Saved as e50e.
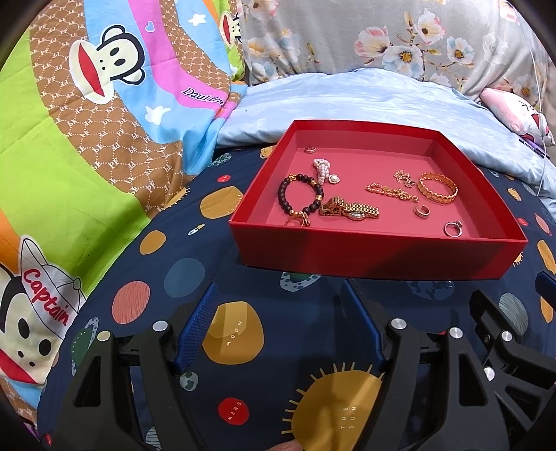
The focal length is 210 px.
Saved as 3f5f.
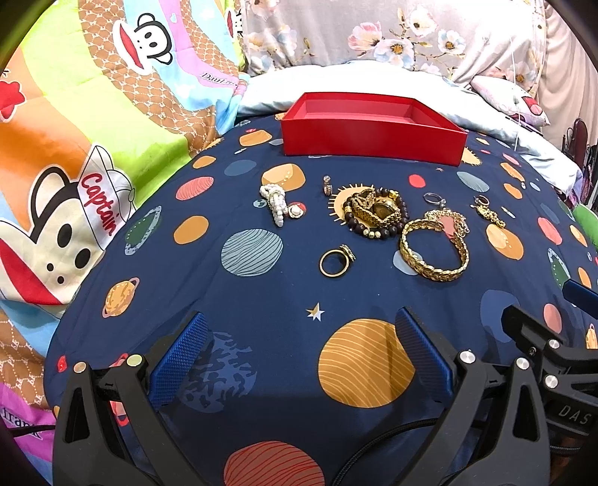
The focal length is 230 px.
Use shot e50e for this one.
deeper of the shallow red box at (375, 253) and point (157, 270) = point (157, 270)
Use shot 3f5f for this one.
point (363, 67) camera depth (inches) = 35
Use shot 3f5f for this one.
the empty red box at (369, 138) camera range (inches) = 10
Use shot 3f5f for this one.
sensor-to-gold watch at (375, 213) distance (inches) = 7
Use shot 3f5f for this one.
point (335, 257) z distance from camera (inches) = 6
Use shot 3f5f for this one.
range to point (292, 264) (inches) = 6
